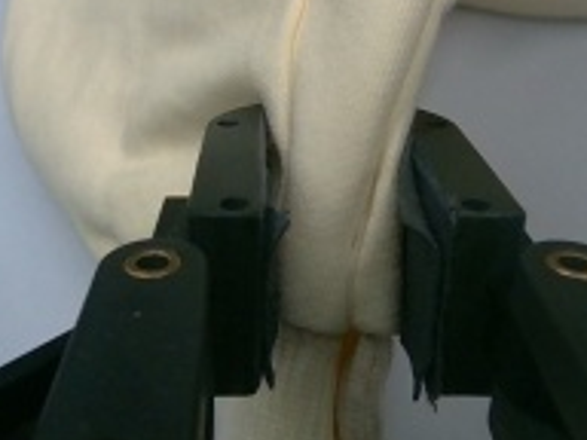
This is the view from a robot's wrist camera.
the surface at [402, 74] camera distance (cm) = 9
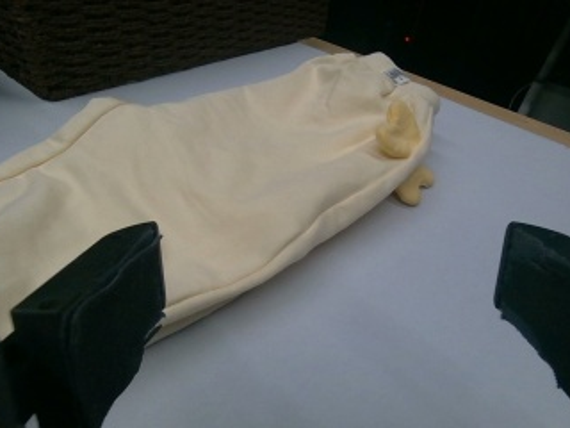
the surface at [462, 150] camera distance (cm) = 33
